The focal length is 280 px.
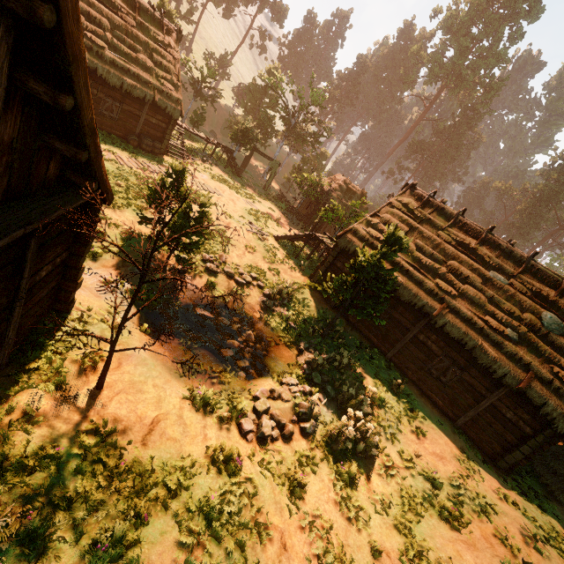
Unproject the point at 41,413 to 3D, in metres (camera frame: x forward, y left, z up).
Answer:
(5.65, 4.81, -2.64)

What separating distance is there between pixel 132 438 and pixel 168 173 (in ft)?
28.9

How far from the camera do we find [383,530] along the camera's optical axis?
751 centimetres

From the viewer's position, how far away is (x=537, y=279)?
1371 cm

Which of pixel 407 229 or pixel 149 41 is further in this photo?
pixel 149 41

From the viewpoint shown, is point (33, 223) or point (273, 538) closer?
point (33, 223)

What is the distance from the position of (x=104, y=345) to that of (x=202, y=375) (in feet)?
9.90

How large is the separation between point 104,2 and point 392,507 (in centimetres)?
2792

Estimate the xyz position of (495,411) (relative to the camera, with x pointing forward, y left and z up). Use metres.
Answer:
(12.06, -9.14, -5.52)

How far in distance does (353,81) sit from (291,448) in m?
69.6

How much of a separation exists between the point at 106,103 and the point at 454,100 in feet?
245

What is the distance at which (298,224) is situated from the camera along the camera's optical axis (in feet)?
93.2

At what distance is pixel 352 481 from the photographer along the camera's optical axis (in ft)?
28.0

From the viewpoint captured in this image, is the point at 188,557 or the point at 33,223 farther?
the point at 188,557

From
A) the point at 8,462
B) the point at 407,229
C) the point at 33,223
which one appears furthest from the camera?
the point at 407,229

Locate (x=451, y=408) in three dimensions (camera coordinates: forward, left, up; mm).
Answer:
(12984, -7811, -5823)

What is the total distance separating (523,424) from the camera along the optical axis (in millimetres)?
11539

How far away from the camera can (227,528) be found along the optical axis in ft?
18.2

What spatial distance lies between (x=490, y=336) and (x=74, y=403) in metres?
14.8

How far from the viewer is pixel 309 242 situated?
24.5m

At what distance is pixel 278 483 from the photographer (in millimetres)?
7172

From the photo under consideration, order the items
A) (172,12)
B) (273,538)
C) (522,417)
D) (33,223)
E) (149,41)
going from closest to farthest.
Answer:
(33,223) → (273,538) → (522,417) → (149,41) → (172,12)

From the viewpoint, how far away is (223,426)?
7.70 meters
